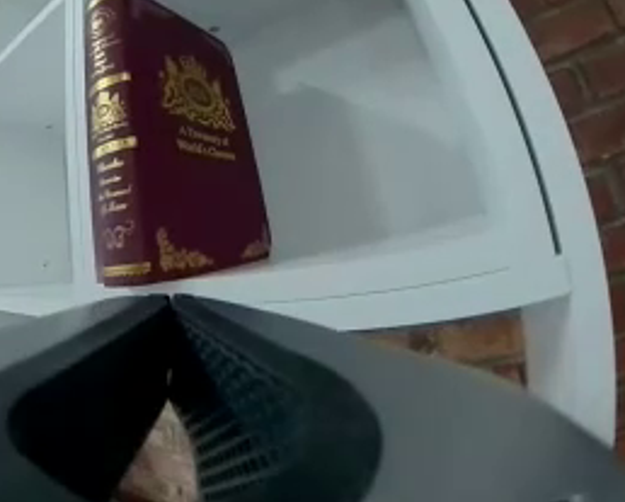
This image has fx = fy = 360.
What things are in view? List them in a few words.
Book, white shelf, brick wall, gripper
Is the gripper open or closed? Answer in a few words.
Closed, fingertips together
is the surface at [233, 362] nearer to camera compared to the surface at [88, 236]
Yes
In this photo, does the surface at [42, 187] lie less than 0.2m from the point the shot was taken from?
No
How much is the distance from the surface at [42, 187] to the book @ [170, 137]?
0.519m
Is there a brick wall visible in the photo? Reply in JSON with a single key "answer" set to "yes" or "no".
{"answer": "yes"}
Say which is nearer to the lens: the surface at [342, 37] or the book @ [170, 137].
The book @ [170, 137]
